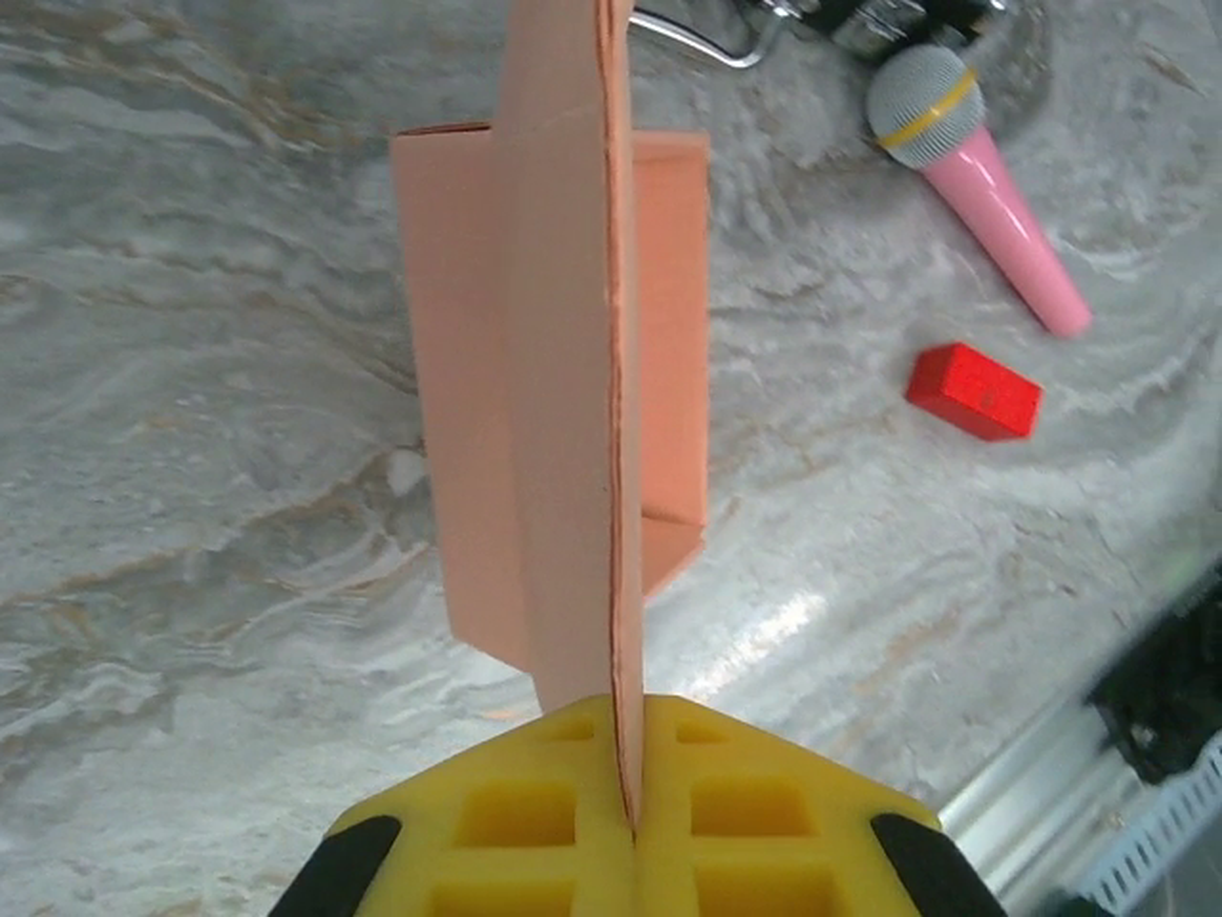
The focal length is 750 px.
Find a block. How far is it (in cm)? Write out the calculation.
Pixel: (957, 383)
Edges: (917, 362), (1034, 424)
Size in pixels = √((1034 - 917)² + (424 - 362)²) = 132 px
Physical size ≈ 6.7 cm
Depth = focal length · physical size / size in pixels = 750 · 6.7 / 132 = 38.1 cm
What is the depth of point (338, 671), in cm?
30.6
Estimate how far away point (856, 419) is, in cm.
38.7
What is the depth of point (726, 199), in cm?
37.0
